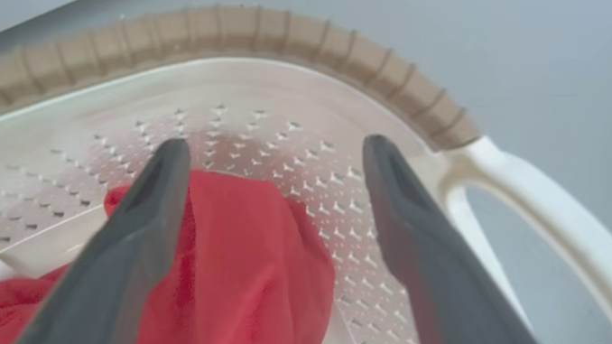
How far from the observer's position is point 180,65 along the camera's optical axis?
109 mm

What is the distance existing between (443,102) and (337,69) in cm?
2.9

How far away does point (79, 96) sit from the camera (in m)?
0.11

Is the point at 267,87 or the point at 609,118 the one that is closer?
the point at 267,87

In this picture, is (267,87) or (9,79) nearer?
(9,79)

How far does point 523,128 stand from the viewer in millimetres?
300

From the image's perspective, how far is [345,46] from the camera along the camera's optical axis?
0.364 ft

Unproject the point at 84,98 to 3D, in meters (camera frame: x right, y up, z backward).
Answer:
(-0.057, 0.018, -0.109)

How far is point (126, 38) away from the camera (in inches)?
3.98

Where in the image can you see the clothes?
[243, 318]

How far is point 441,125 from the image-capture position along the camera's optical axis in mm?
121

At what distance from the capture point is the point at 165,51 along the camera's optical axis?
106 millimetres

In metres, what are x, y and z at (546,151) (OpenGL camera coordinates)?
(0.159, 0.014, -0.302)

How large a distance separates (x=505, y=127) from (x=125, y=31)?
26.1 cm

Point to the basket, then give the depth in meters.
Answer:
(217, 32), 0.106 meters

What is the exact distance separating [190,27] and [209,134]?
0.179 ft

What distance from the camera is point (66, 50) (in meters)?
0.10

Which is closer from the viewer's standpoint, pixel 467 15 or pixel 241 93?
pixel 241 93
